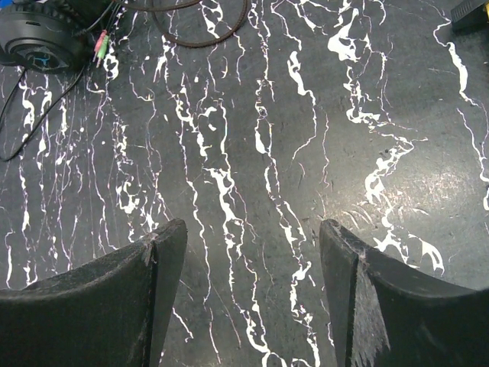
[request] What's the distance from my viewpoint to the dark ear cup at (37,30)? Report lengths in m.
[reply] It's about 0.402 m away.
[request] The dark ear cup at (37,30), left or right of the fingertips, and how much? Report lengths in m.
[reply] Best guess: 0.271 m left.
